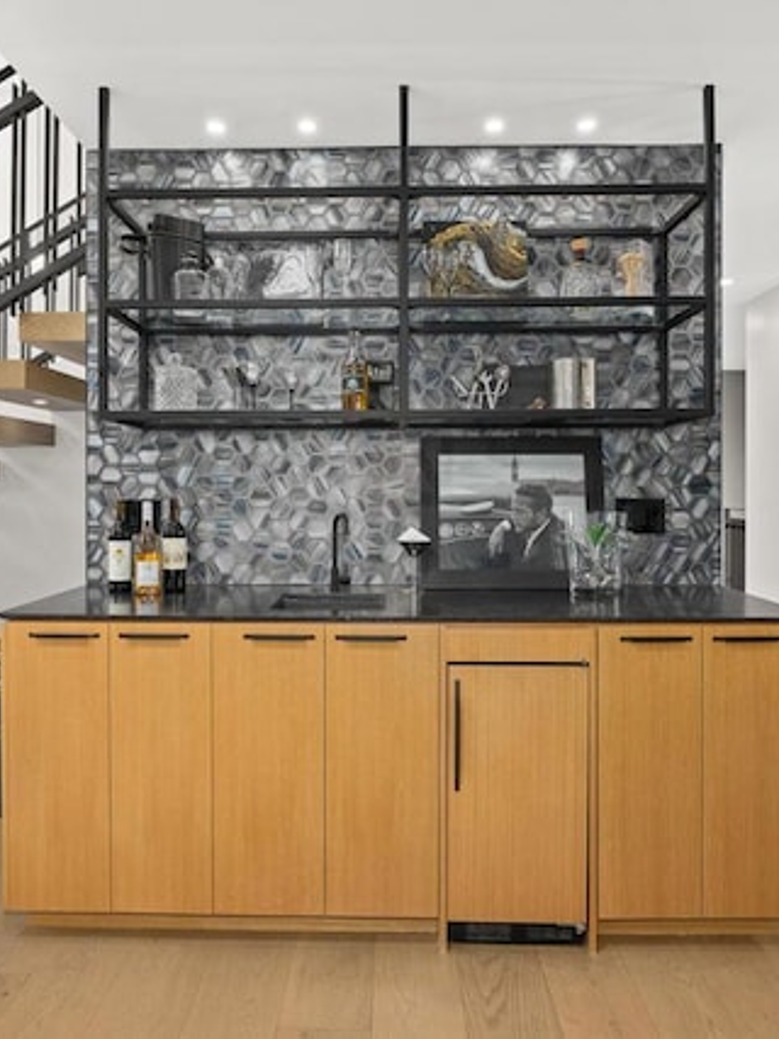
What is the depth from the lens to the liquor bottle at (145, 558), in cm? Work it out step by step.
Edges: (146, 500), (148, 603)
Physical span across the view ≈ 32.6 cm
Span in pixels = √((148 - 146)² + (603 - 500)²) = 103 px
Focal length ≈ 990 px
Distance from the camera = focal length × physical span / span in pixels = 990 × 32.6 / 103 = 313.3 cm
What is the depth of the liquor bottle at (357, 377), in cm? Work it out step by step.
Edges: (356, 332), (355, 412)
Physical span across the view ≈ 27.3 cm
Span in pixels = √((356 - 355)² + (412 - 332)²) = 80 px
Distance from the camera = focal length × physical span / span in pixels = 990 × 27.3 / 80 = 337.8 cm
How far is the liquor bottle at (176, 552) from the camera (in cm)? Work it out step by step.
Edges: (173, 498), (176, 594)
Physical span across the view ≈ 31.9 cm
Span in pixels = √((176 - 173)² + (594 - 498)²) = 96 px
Distance from the camera = focal length × physical span / span in pixels = 990 × 31.9 / 96 = 329.0 cm
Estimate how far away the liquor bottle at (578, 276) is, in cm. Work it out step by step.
Edges: (589, 238), (575, 312)
Physical span across the view ≈ 25.3 cm
Span in pixels = √((589 - 575)² + (312 - 238)²) = 75 px
Distance from the camera = focal length × physical span / span in pixels = 990 × 25.3 / 75 = 334.0 cm
